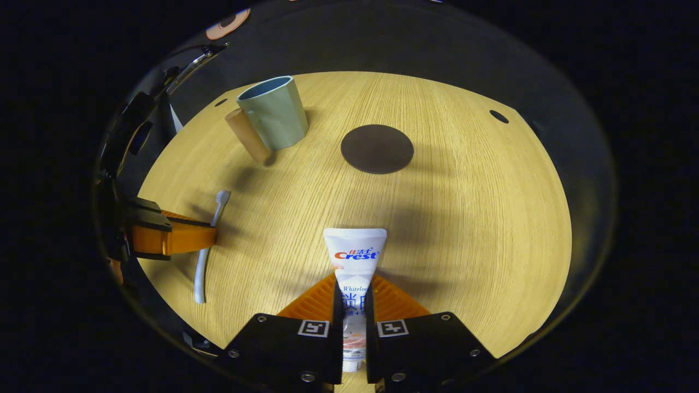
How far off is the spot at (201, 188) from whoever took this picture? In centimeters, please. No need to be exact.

16

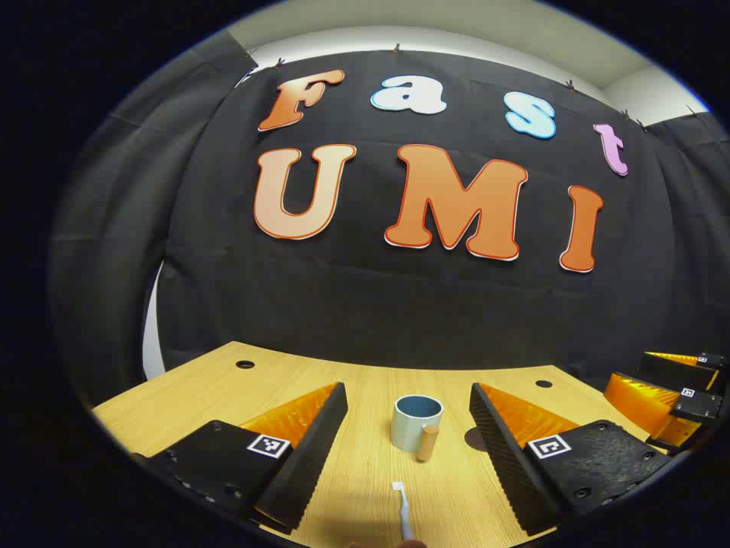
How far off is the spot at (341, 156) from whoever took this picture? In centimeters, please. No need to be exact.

67

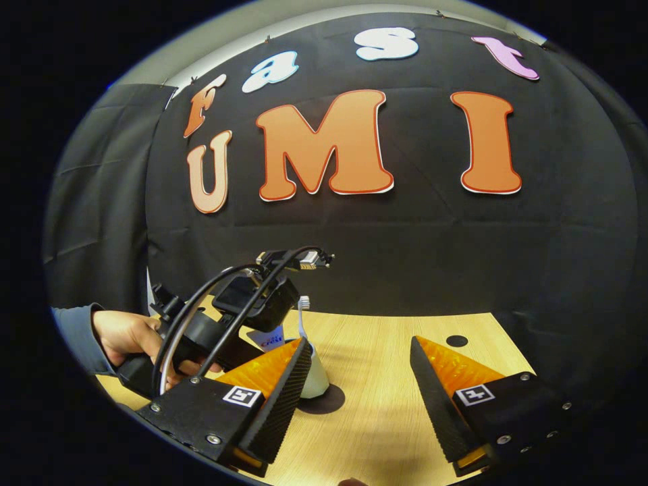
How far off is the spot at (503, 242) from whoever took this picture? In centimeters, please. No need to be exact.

37

